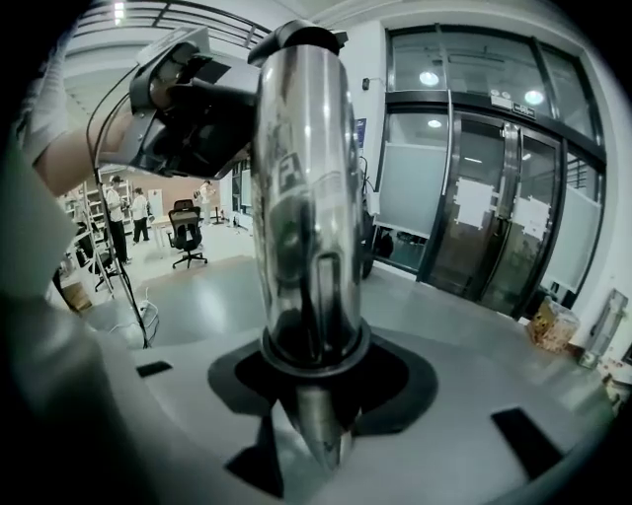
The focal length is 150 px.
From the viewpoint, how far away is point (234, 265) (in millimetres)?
2030

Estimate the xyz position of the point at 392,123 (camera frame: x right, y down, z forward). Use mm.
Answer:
(1129, -1962, 1777)

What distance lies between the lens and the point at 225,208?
19.852 feet

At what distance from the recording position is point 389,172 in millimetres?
2037

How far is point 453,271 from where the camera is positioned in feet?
5.55

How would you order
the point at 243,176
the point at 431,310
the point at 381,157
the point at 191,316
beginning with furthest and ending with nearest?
the point at 243,176, the point at 381,157, the point at 431,310, the point at 191,316

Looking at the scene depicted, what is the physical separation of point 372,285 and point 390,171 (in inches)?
68.21

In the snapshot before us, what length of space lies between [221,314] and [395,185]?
271.3cm

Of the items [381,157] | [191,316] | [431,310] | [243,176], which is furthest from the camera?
[243,176]

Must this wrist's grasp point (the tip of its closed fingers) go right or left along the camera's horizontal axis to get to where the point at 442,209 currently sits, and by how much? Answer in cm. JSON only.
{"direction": "right", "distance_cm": 165.1}

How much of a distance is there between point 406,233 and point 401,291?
90.8 centimetres

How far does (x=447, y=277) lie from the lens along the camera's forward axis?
1756 mm

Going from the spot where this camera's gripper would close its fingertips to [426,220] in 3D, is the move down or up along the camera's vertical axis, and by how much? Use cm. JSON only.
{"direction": "up", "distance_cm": 47.2}

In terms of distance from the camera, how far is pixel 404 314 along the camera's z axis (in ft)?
4.50

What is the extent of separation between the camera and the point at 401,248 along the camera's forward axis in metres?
2.22

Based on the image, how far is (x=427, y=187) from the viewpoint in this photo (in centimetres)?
174.8

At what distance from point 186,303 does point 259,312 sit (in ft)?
2.61

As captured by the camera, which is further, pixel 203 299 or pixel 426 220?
pixel 426 220

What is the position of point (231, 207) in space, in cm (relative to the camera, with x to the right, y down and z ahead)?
(-392.8, -187.1, 595.5)

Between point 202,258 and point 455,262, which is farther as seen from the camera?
point 202,258

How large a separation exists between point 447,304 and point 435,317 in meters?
0.43

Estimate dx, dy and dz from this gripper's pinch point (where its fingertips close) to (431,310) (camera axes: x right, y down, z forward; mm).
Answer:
(1294, 651, 1321)

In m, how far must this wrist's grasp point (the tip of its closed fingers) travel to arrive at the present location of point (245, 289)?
1.70

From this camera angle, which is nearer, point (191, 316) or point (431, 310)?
point (191, 316)

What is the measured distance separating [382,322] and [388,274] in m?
1.06

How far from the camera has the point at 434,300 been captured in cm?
160.1

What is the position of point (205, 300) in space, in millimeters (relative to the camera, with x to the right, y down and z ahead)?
(-1165, 520, 1268)
